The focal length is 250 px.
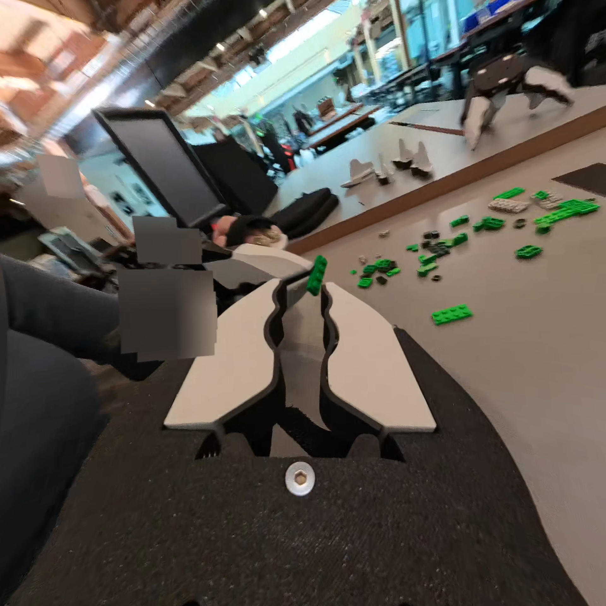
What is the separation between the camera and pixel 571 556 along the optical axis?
0.119 meters

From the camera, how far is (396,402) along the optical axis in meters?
0.068

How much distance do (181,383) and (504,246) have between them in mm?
357

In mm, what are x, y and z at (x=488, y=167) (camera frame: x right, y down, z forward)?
(313, -228, 429)

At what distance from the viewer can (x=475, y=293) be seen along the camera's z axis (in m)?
0.260

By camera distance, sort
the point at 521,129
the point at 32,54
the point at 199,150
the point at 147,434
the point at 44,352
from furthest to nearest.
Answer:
the point at 32,54 → the point at 199,150 → the point at 521,129 → the point at 44,352 → the point at 147,434

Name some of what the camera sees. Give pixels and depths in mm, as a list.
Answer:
- dark monitor (164, 167): 650 mm

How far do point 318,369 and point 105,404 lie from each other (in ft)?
0.908

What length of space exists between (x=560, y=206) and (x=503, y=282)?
0.458 ft

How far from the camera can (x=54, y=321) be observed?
30.4cm

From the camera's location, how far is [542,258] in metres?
0.255

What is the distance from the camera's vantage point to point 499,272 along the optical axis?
26.8cm

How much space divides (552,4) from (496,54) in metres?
0.720

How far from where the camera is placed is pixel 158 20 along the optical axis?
10.818 feet

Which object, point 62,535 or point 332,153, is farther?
point 332,153

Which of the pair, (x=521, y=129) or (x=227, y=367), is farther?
(x=521, y=129)

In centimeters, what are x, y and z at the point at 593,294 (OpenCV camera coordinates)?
(23.6, -0.7, 20.6)

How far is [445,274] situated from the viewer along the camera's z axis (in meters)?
0.302
